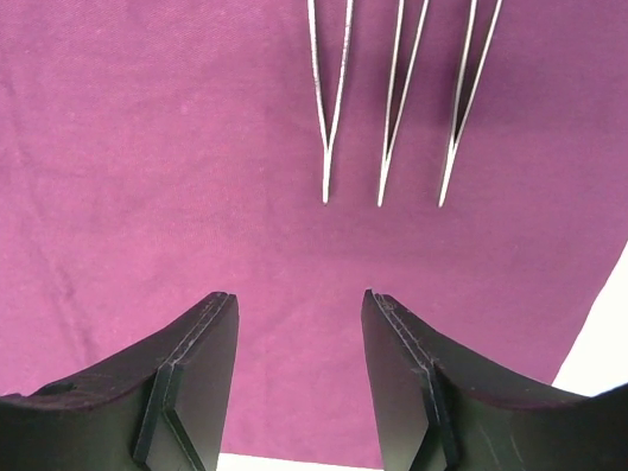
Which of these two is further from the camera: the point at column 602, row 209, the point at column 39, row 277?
The point at column 39, row 277
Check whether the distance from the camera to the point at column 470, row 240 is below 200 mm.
Nope
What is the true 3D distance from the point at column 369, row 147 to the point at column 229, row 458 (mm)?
281 mm
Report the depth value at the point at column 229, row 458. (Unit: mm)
366 mm
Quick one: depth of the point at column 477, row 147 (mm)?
210 mm
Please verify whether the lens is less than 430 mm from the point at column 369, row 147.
Yep
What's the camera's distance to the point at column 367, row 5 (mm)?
181 mm
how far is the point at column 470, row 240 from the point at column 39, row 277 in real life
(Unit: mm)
243 mm
